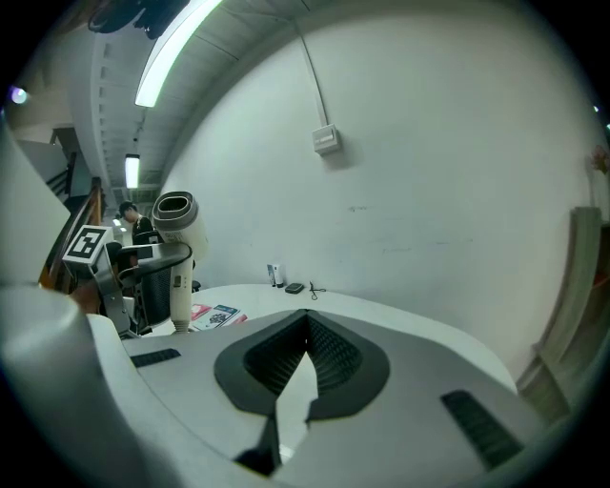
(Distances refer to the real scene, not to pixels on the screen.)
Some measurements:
**Question:** Compute the norm of the vector from point [386, 264] to point [355, 278].
**Answer:** 4.8 inches

**Question:** Do you have the dryer in sight? Reply YES or NO.
**Answer:** YES

